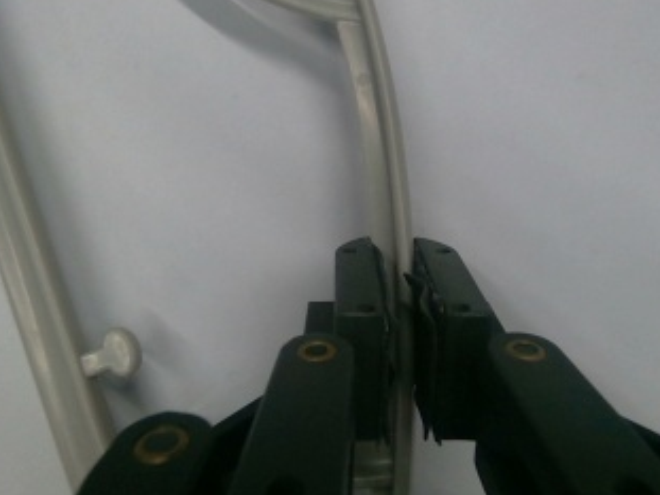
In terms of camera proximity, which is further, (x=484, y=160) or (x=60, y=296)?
(x=484, y=160)

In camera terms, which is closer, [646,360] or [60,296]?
[60,296]

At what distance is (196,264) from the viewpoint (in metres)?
0.112

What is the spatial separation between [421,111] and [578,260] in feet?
0.194

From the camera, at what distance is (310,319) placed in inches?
3.34

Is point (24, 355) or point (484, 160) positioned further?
point (484, 160)

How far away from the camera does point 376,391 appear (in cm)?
7.6

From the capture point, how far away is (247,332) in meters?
0.110

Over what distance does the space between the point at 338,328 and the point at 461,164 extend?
0.070 metres

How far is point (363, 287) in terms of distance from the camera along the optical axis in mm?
81

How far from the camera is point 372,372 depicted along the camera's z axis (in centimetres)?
7.6

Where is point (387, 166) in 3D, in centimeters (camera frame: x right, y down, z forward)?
(1.2, -1.7, 9.8)

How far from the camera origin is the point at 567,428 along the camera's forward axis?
0.053 meters

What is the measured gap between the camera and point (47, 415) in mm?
83

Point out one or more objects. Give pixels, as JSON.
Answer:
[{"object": "hanger", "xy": [383, 185]}]

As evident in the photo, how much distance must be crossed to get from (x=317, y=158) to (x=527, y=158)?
65 millimetres

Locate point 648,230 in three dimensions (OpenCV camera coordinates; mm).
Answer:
(90, -5, 126)
